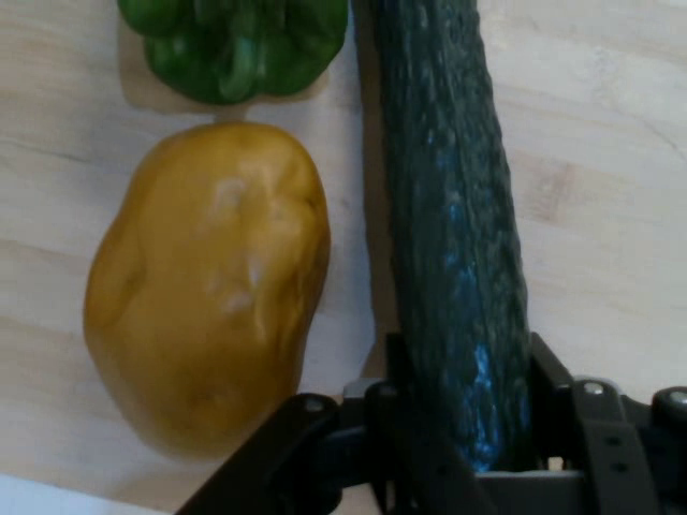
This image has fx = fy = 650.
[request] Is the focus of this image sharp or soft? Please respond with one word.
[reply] Soft
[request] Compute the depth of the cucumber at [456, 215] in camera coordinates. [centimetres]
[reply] approx. 15.4 cm
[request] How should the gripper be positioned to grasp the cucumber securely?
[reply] With its jaws across the narrow width.
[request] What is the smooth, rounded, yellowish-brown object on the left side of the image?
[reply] It appears to be a potato.
